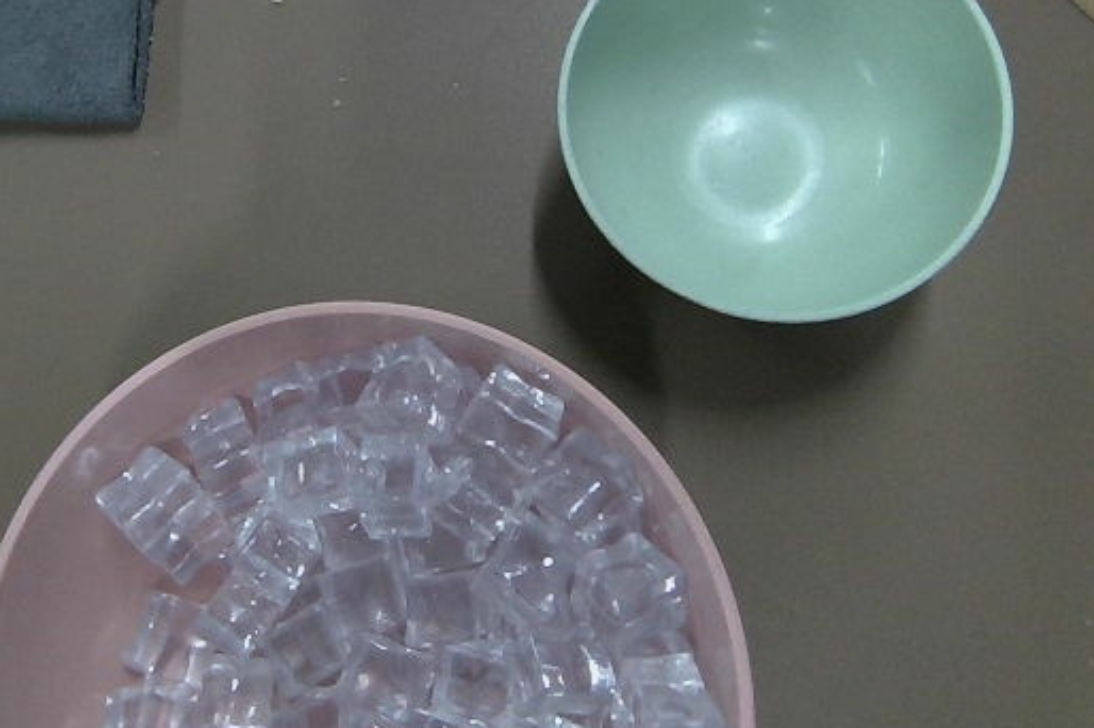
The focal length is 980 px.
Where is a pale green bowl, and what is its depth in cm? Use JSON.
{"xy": [786, 94], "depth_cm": 35.4}
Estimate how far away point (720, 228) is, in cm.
34.7
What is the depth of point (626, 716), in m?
0.265
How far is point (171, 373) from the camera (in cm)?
27.4
